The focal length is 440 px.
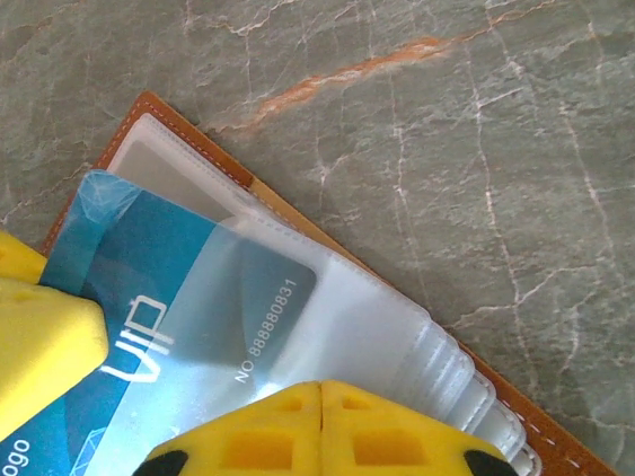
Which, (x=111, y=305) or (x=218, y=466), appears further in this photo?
(x=111, y=305)

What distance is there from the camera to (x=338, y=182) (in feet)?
0.362

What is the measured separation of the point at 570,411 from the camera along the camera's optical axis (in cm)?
8.0

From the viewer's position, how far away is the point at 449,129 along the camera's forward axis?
100 millimetres

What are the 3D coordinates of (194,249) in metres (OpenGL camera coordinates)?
(-0.027, -0.003, -0.096)

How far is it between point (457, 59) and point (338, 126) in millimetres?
32

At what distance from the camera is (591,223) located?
0.273 feet

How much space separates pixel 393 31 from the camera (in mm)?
111

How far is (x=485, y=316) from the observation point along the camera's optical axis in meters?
0.089

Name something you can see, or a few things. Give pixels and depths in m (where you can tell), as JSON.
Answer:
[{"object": "card holder", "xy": [546, 433], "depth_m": 0.079}, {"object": "floppy clear sleeve", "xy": [377, 310]}]

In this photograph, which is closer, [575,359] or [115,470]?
[575,359]

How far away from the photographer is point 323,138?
0.377 feet

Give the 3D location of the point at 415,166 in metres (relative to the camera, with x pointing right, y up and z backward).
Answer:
(0.023, 0.017, -0.102)

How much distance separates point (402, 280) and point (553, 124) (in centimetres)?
4.5

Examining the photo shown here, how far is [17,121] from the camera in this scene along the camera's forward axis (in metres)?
0.187

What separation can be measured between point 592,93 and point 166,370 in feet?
0.355

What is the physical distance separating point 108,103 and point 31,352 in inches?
4.17
